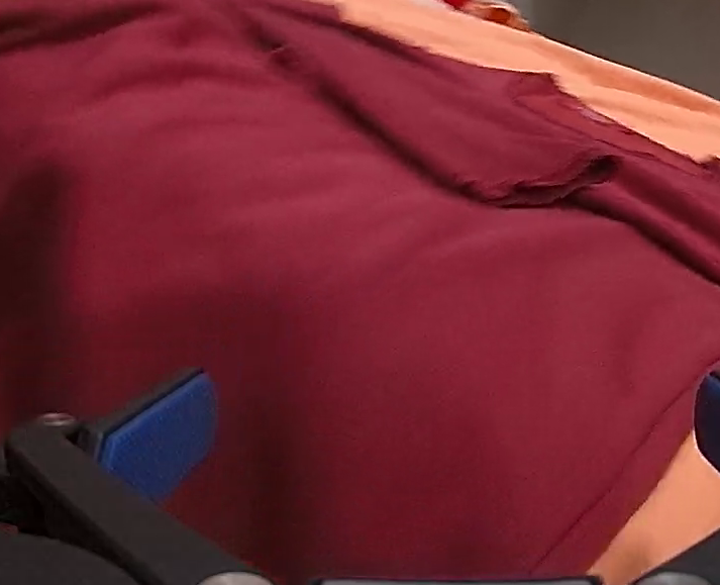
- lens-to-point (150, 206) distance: 22.2 cm.
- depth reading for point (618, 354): 20.4 cm.
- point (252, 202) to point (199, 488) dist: 8.8 cm.
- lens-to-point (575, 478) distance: 16.8 cm.
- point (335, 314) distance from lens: 19.8 cm.
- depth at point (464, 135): 33.3 cm.
